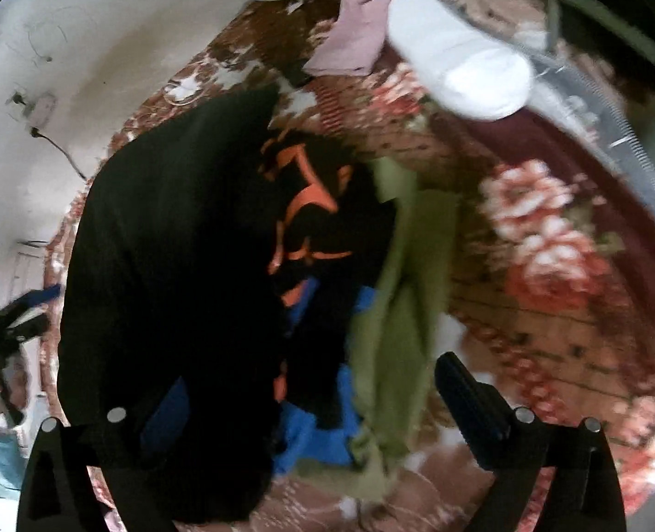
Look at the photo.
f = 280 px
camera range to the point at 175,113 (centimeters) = 67
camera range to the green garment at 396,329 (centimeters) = 26
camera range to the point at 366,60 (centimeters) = 42
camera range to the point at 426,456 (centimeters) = 20
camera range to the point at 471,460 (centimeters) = 18
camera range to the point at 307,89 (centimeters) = 50
